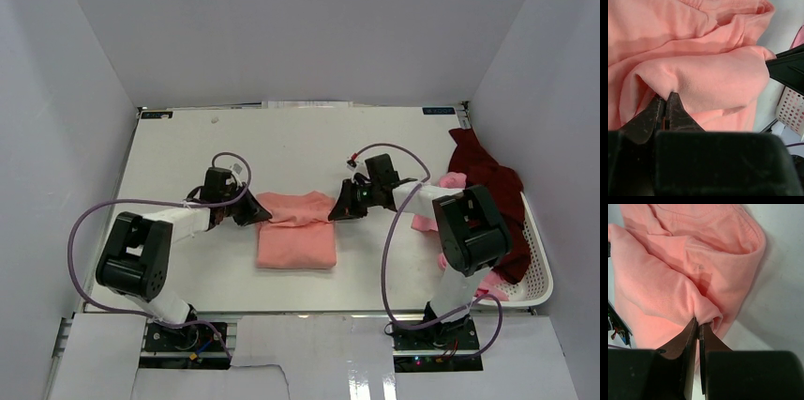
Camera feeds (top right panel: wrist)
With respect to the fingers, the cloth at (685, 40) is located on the right.
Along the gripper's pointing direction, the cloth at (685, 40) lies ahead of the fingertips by 1.9 inches.
